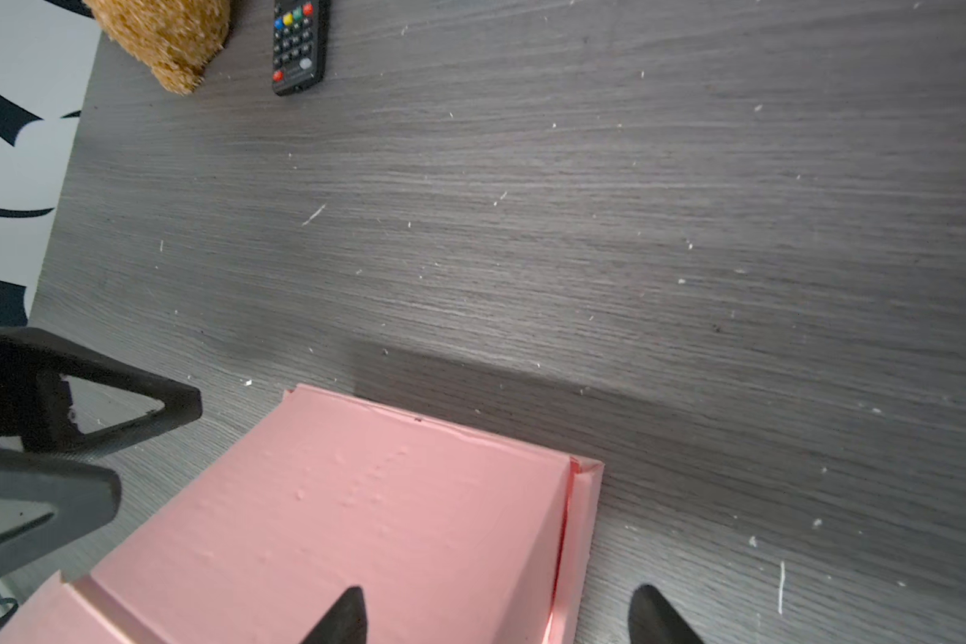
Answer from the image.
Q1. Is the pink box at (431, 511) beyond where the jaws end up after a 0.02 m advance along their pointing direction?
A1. yes

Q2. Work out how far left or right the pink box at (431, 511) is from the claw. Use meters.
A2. left by 0.021 m

